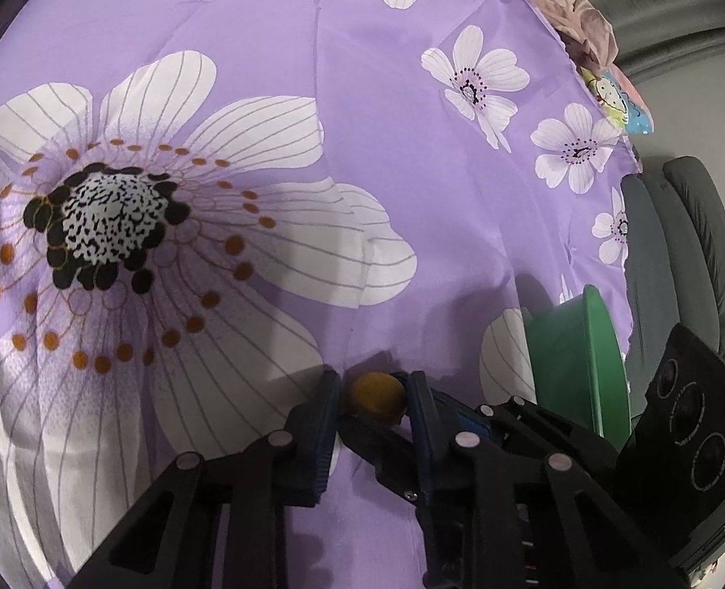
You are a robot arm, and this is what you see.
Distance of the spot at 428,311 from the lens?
0.146 meters
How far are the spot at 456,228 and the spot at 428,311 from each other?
0.081 meters
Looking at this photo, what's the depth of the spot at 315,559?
0.091 meters
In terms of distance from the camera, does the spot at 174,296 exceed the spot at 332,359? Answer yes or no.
no
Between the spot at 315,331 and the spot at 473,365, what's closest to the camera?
the spot at 315,331
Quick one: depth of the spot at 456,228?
0.198 meters
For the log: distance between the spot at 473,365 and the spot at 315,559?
0.131 meters
